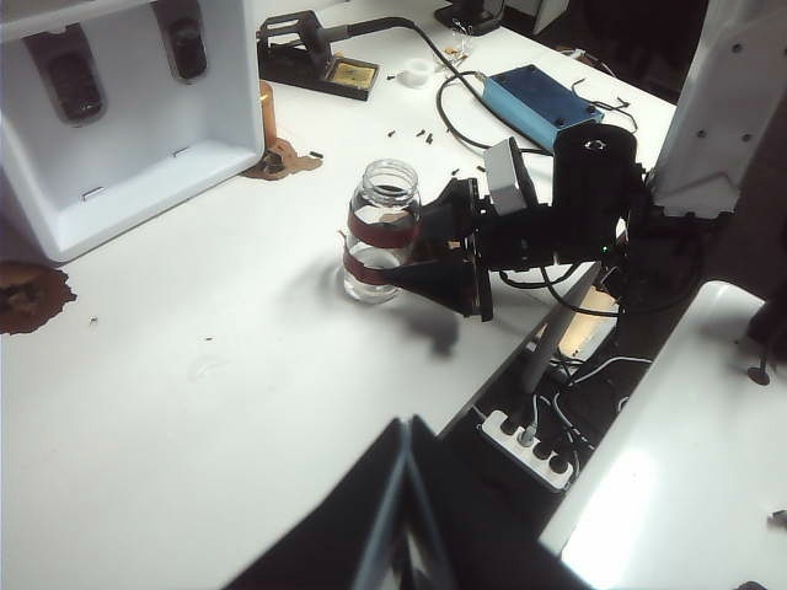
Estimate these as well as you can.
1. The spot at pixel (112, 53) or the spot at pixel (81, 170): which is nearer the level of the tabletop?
the spot at pixel (81, 170)
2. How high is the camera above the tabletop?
41.7 centimetres
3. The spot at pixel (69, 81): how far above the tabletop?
15.5 centimetres
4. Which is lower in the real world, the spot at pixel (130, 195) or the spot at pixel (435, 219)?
the spot at pixel (130, 195)
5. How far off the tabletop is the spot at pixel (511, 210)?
11.9 centimetres
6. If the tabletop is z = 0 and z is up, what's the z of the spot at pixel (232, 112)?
6.5 centimetres
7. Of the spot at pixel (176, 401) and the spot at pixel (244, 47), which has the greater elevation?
the spot at pixel (244, 47)
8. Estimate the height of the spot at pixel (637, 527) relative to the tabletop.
0.0 centimetres
